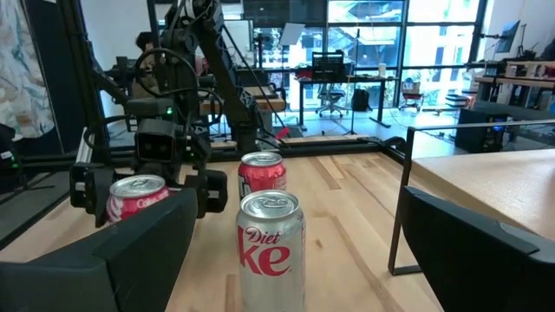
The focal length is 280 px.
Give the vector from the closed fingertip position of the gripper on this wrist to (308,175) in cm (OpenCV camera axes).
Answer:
(5.8, 2.6, 52.8)

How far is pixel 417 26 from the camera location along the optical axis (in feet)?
12.457

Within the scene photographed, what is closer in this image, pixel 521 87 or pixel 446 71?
pixel 521 87

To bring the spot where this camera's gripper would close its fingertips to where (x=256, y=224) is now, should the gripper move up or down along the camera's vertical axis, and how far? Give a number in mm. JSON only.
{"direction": "down", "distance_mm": 38}

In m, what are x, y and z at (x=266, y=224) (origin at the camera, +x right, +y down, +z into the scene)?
(-0.009, 0.057, 0.234)

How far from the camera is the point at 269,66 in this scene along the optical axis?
11.749 ft

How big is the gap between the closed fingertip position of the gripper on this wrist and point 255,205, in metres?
0.145

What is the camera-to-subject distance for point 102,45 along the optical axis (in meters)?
3.486

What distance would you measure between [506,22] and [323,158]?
4146 mm

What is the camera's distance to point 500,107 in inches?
112.25

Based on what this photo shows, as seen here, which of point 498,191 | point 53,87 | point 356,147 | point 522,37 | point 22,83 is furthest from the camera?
point 522,37

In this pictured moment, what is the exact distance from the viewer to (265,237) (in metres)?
0.231

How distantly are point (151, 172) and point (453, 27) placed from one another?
4693mm

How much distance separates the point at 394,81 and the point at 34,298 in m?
4.137

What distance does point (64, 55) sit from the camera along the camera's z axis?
2.899 m

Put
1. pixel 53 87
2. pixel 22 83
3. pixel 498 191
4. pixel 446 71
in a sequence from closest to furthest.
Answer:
pixel 498 191 → pixel 22 83 → pixel 53 87 → pixel 446 71

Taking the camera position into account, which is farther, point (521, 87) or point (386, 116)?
point (386, 116)

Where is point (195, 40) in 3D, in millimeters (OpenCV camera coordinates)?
(-141, -198, 484)

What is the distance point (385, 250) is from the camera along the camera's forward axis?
38.3 centimetres

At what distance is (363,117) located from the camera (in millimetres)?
3717

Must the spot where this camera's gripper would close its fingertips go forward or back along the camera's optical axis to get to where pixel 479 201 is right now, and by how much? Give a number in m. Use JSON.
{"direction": "forward", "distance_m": 0.095}

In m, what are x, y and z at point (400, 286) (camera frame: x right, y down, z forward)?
(0.140, 0.150, 0.321)

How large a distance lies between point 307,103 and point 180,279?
359.9 centimetres

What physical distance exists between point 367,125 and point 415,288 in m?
3.280

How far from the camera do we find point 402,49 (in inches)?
151.31

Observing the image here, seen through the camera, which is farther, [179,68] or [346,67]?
[346,67]

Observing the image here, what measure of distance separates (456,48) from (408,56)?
2.370 feet
